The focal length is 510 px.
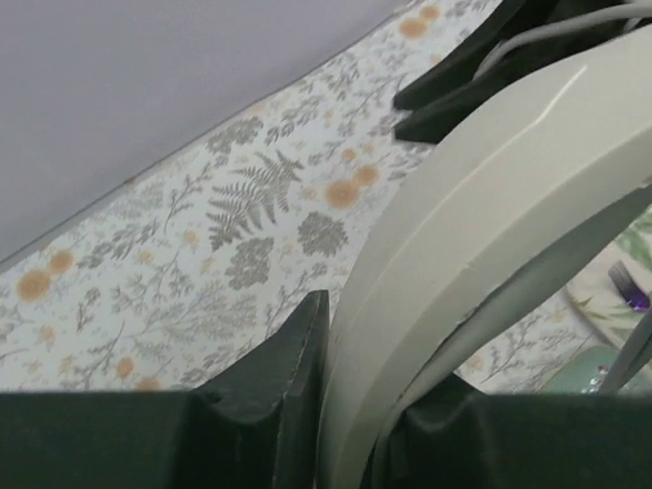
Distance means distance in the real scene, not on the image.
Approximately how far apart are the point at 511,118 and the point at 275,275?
53.7 centimetres

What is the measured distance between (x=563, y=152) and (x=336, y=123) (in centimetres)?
63.5

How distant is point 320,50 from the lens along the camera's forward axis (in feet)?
2.373

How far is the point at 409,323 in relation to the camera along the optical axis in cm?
7.0

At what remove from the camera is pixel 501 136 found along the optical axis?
0.237 ft

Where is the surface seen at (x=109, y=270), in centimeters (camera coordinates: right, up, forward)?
(-26.1, -3.1, 62.2)

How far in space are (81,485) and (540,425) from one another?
30 millimetres

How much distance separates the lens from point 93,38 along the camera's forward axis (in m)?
0.520

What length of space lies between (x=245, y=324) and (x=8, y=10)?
37.4 cm

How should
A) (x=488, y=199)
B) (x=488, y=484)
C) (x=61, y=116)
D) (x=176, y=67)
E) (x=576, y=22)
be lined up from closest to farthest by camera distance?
(x=488, y=484) → (x=488, y=199) → (x=576, y=22) → (x=61, y=116) → (x=176, y=67)

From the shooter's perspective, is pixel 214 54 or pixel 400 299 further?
pixel 214 54

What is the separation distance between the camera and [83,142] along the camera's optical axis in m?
0.607

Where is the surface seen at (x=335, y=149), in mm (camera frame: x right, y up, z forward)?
(12, 125, 663)

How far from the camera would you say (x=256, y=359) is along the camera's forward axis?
0.092 meters

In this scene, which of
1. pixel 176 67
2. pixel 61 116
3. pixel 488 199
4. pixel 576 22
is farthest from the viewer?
pixel 176 67

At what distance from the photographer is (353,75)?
0.708 metres

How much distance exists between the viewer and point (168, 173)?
67.0 cm

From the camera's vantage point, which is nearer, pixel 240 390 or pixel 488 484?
pixel 488 484

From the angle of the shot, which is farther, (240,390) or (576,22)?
(576,22)

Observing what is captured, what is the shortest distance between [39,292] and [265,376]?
2.075 ft

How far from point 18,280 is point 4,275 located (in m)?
0.021

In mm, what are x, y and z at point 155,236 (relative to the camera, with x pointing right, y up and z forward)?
(-210, 10, 635)

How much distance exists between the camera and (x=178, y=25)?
1.856 ft
